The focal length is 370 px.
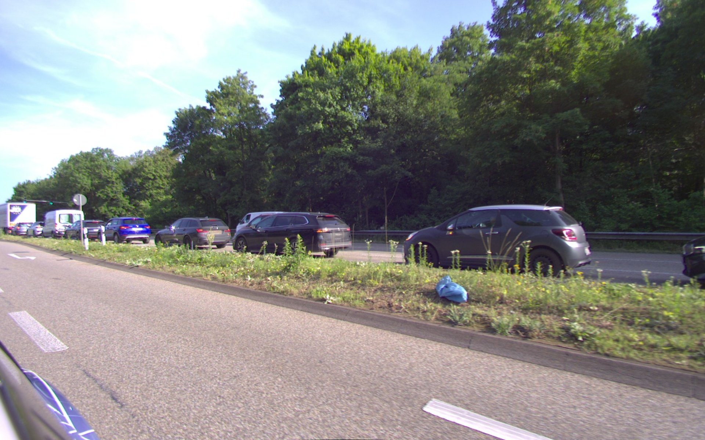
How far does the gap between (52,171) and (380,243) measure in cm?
8855

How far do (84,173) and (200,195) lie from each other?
38827mm

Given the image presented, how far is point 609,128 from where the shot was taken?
22647 mm

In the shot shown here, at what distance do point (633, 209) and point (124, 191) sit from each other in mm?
71602

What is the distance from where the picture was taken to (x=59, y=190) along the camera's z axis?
74.3 meters

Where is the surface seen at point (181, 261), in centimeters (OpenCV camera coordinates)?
(-516, 129, 1144)

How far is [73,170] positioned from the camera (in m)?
68.2

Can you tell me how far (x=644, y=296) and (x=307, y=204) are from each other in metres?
31.9

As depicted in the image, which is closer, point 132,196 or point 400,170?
point 400,170

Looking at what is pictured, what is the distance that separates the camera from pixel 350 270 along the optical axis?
782 centimetres

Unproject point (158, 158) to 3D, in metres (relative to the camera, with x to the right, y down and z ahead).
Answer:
(-34.18, -10.52, 66.42)

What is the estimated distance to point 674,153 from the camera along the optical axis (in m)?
19.5

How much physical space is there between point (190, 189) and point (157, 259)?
30.5 metres

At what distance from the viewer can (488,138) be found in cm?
1971

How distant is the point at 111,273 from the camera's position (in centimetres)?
1157

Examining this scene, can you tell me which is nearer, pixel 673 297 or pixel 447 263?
pixel 673 297

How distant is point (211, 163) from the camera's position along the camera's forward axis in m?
39.7

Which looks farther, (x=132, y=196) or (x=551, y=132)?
(x=132, y=196)

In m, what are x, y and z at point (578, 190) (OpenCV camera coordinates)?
(13.11, -1.54, 20.79)

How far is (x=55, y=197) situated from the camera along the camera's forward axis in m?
79.8

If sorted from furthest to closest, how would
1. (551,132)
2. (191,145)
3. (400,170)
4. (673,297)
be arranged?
1. (191,145)
2. (400,170)
3. (551,132)
4. (673,297)

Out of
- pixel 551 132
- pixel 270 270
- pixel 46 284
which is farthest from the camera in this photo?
pixel 551 132

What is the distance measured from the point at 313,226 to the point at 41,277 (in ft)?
26.9
